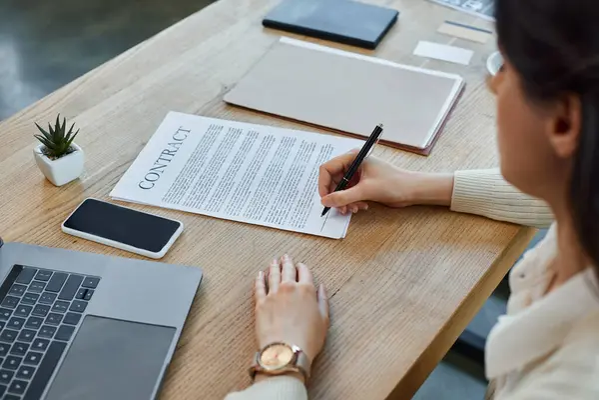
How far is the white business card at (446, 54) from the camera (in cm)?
129.4
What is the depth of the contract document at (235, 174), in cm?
101.0
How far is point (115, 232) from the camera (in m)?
0.91
